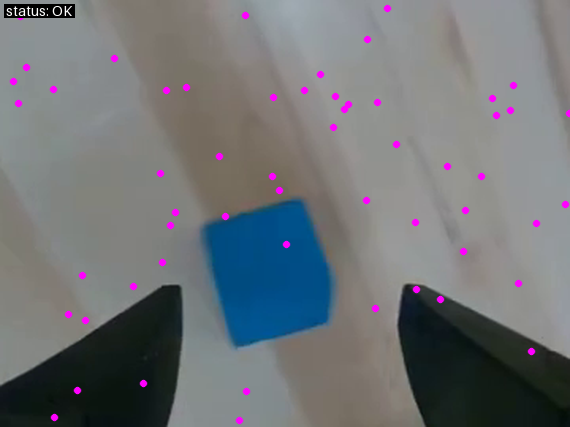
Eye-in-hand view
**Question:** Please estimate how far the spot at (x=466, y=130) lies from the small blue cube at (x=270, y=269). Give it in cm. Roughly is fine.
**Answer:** 7

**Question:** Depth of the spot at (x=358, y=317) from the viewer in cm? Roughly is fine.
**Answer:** 17

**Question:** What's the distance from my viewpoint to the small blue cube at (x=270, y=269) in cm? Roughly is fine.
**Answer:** 14

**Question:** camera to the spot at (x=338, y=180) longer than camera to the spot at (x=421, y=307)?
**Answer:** yes

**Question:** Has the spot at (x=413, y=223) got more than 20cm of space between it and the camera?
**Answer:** no

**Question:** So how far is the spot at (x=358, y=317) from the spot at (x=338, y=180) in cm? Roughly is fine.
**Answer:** 4

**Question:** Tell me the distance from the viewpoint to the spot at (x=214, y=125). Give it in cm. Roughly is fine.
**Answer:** 14

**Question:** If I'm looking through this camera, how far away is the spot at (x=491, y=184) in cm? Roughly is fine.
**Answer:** 17

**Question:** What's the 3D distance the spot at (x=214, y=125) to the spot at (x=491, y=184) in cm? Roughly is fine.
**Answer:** 9

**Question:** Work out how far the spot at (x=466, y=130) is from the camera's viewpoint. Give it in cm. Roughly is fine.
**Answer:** 16

